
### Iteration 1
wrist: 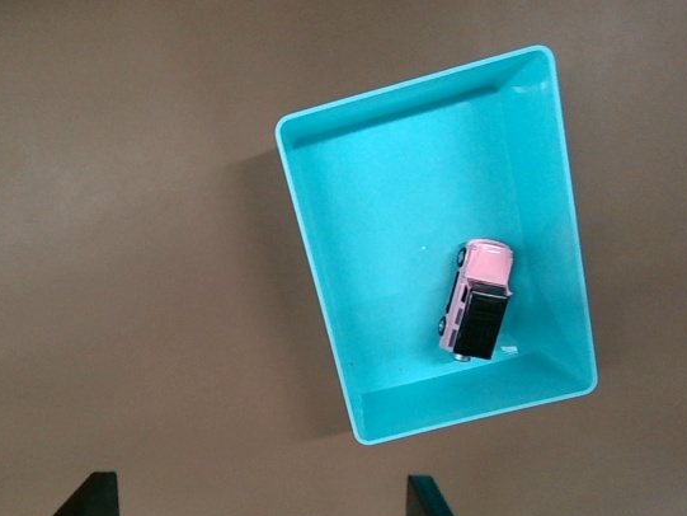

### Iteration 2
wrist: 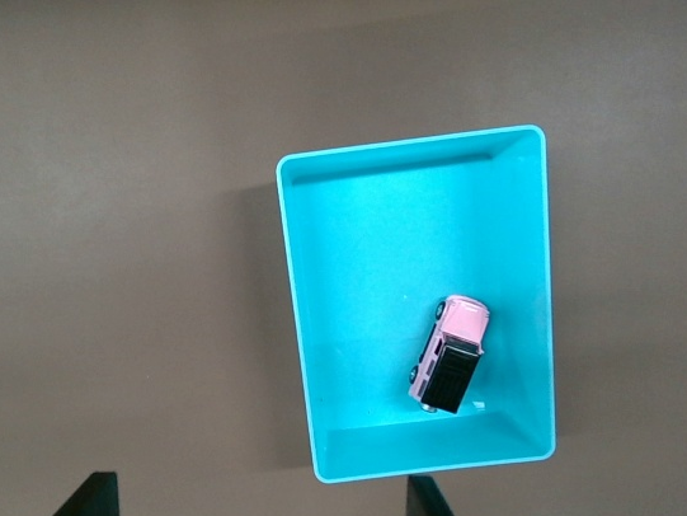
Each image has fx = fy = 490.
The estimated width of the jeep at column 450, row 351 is 5 centimetres.
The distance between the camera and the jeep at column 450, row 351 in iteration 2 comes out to 50 centimetres.
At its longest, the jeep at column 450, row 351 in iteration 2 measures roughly 13 centimetres.
